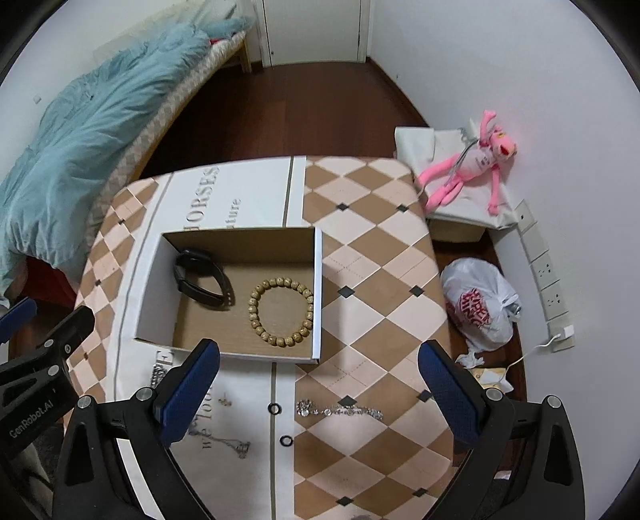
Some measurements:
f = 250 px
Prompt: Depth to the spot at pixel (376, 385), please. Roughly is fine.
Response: The camera is 23 cm from the spot at pixel (376, 385).

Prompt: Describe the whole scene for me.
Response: A robot gripper with dark jaws and blue pads reaches toward a table where jewelry lies in and around an open box. Behind the table is a room with a bed under a light blue cover, a dark wooden floor and a pale door. On the right, a pink plush toy sits near the wall, with a tied white bag below it.

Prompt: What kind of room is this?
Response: A bedroom

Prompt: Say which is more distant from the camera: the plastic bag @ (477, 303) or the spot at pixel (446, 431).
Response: The plastic bag @ (477, 303) sits farther back.

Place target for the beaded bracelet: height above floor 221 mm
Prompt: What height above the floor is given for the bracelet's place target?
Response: The given height above the floor is 221 mm.

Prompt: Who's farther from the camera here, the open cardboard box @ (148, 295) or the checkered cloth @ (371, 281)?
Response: The checkered cloth is the farther one.

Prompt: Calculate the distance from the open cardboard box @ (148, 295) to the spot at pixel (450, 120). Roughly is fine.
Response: It comes to 117 cm.

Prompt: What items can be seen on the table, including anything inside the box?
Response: There is an open box holding a black wristband and a beaded bracelet, plus a silvery bracelet, a thin chain and two small dark rings.

